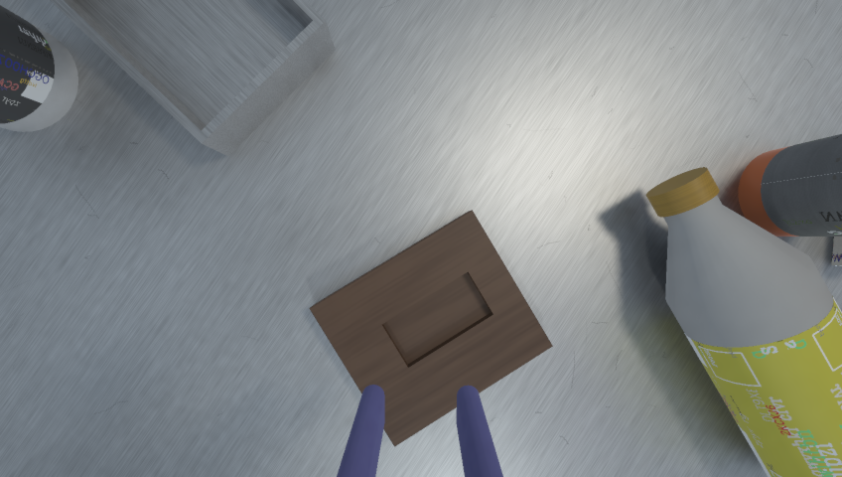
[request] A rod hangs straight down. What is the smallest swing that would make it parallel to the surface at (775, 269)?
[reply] 64 deg
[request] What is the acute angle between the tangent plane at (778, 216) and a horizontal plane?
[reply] 90 deg
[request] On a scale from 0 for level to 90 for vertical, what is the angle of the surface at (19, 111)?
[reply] 90 deg
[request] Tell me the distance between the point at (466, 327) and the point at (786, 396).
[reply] 6 inches
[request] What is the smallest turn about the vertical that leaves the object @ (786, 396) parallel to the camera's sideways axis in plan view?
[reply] 59 deg
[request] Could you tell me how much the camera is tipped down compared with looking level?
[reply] 86 deg
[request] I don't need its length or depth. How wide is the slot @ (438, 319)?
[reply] 1 inch
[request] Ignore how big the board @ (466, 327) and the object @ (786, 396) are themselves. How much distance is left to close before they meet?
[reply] 3 inches
